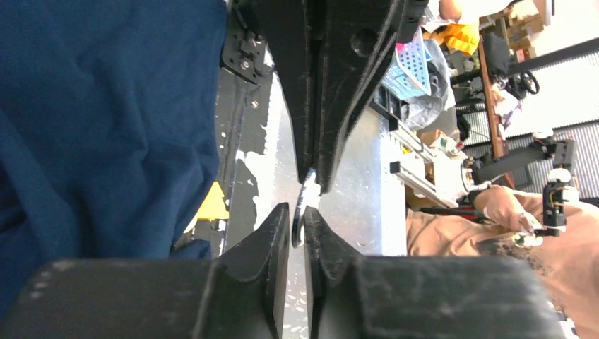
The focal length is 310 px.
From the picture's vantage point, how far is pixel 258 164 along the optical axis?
16.76 inches

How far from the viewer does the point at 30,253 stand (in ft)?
0.600

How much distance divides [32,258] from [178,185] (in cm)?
10.9

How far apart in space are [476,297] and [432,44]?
1.420 meters

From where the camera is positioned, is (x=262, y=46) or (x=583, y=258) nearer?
(x=262, y=46)

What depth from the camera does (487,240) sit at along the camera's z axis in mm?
944

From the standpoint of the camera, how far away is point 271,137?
0.455m

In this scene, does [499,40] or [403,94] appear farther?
[499,40]

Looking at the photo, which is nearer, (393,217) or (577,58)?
(393,217)

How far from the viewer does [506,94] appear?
2.559 m

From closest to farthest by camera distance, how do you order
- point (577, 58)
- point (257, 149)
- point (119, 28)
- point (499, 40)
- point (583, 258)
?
point (119, 28) < point (257, 149) < point (583, 258) < point (499, 40) < point (577, 58)

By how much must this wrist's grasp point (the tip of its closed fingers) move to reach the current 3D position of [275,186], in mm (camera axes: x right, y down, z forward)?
(-31, 5, 295)

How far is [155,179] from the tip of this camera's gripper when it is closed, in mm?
170

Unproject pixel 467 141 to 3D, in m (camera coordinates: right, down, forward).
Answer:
(1.898, -0.322, 3.413)

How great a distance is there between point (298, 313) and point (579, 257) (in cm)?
77.7

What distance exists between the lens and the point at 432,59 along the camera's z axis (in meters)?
1.234

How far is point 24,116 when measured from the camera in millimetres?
241

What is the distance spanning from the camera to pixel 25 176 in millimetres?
184

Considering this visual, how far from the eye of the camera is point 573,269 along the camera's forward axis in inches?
29.96

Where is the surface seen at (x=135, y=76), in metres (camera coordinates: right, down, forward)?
(-0.170, -0.097, 0.314)

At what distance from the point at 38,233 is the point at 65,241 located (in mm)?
15

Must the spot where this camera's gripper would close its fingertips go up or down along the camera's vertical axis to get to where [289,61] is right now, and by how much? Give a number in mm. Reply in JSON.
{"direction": "up", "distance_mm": 57}

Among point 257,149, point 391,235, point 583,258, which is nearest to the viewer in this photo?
point 257,149

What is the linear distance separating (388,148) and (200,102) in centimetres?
51.9

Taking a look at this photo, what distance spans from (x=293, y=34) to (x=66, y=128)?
257 mm

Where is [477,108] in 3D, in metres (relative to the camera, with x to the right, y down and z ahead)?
(2.011, -0.696, 3.410)

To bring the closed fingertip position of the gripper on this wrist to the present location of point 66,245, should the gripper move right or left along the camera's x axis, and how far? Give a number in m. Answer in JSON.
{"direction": "left", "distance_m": 0.137}
